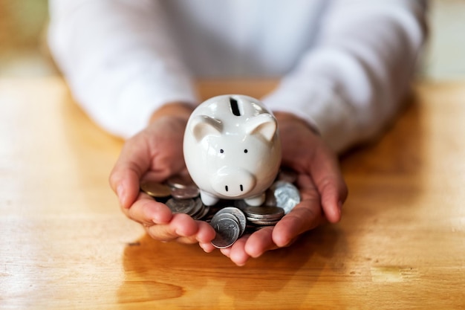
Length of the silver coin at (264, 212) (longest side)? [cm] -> Approx. 2.5 cm
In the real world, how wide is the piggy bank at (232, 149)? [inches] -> Approx. 2.5 in
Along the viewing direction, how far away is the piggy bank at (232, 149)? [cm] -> Approx. 52.1 cm
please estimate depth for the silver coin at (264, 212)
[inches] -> Approx. 21.3 in
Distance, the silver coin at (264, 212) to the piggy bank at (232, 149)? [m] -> Approx. 0.049 m
